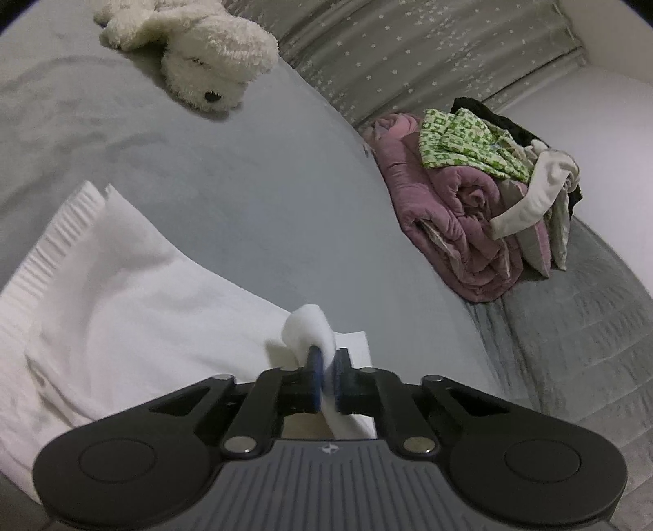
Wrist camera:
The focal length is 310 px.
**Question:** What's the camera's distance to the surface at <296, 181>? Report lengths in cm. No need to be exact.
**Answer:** Around 38 centimeters.

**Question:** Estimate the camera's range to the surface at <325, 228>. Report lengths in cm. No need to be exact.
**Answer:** Around 37 centimeters.

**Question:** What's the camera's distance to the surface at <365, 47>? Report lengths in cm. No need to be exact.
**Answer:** Around 174 centimeters.

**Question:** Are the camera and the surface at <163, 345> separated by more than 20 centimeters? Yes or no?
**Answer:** No.

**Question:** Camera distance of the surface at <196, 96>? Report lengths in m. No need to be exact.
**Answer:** Around 0.26 meters.

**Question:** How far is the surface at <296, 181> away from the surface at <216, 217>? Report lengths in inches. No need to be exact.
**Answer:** Around 7 inches.

